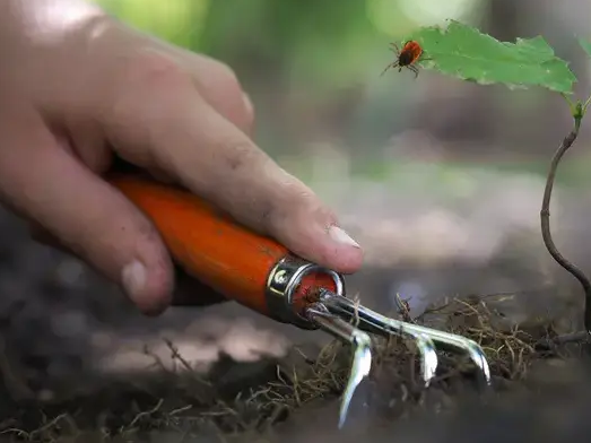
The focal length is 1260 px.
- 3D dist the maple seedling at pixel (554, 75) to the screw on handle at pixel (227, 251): 0.122 meters
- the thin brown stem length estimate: 0.063 meters
